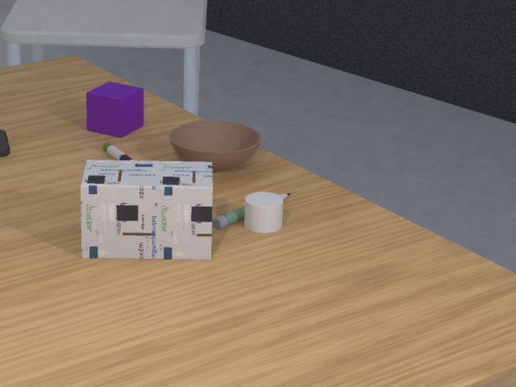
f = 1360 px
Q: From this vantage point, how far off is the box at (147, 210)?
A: Approximately 126 cm
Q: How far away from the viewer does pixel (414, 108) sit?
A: Approximately 394 cm
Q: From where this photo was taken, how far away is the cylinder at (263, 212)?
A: Approximately 133 cm
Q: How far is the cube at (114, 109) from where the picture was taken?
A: Approximately 156 cm
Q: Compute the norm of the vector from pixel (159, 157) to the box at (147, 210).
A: Approximately 27 cm
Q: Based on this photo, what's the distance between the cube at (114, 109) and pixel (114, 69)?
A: Approximately 265 cm
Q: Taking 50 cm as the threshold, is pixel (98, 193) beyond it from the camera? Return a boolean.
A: True
